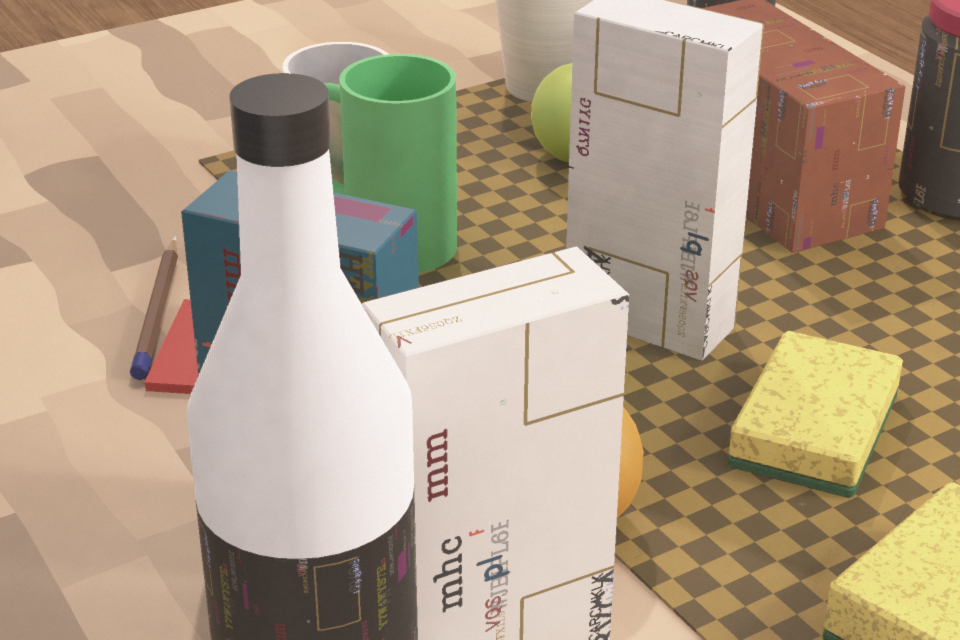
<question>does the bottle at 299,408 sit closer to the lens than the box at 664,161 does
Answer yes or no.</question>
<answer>Yes.</answer>
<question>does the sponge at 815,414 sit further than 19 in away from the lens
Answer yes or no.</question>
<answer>Yes.</answer>
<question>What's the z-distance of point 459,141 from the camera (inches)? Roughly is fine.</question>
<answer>46 in, roughly.</answer>
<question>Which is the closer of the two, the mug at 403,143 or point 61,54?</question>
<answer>Should be the mug at 403,143.</answer>
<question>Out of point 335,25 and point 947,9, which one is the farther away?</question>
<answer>Point 335,25 is the farther one.</answer>
